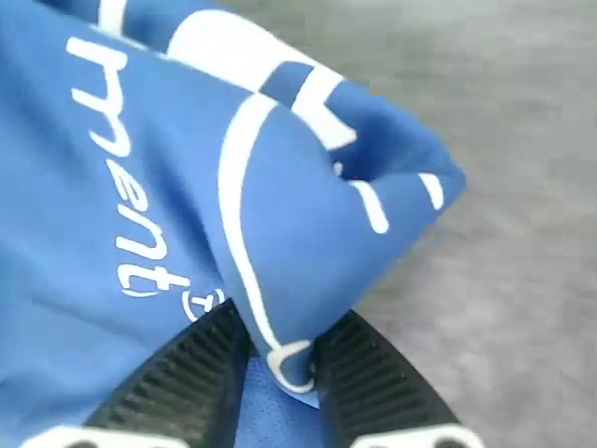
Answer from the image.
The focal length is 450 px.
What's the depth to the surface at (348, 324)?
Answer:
116mm.
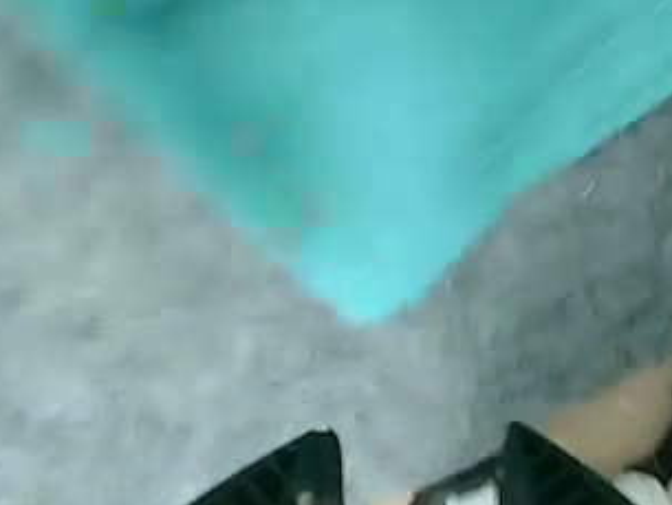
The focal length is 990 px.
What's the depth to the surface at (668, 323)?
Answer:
173mm.
